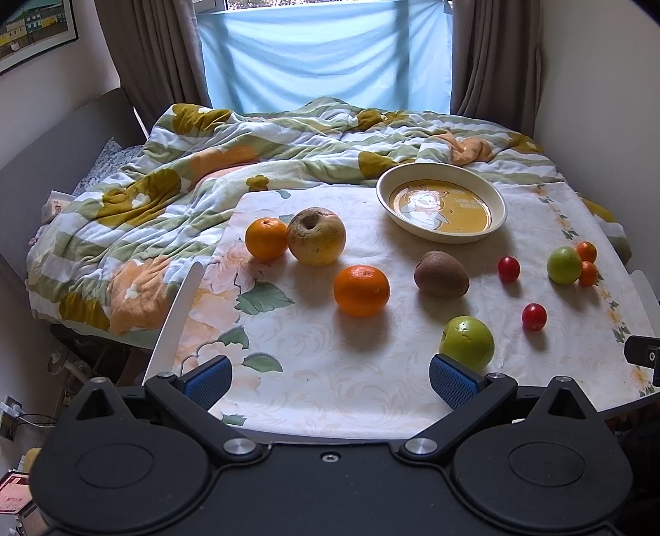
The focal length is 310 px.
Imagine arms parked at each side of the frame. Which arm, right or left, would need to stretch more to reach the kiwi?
Left.
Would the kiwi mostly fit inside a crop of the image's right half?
Yes.
